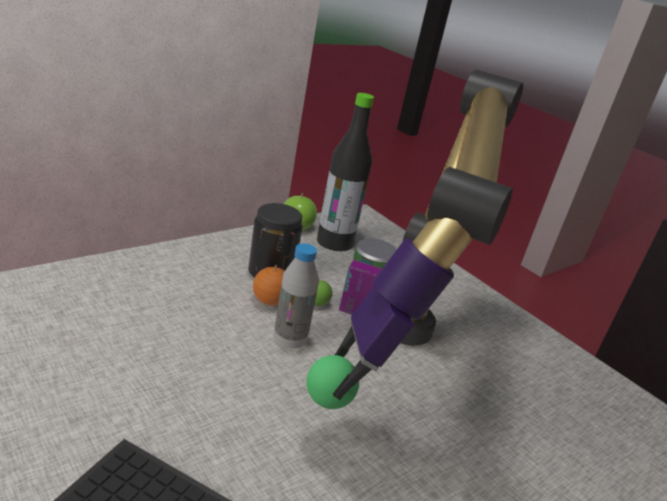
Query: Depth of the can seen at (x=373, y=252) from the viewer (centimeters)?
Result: Approximately 113.8cm.
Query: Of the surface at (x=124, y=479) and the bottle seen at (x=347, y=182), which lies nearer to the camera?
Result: The surface at (x=124, y=479).
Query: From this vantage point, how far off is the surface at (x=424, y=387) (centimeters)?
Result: Approximately 88.0cm.
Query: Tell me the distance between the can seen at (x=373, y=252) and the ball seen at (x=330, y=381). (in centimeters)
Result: Approximately 47.6cm.
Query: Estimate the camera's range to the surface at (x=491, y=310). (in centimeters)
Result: Approximately 110.0cm.
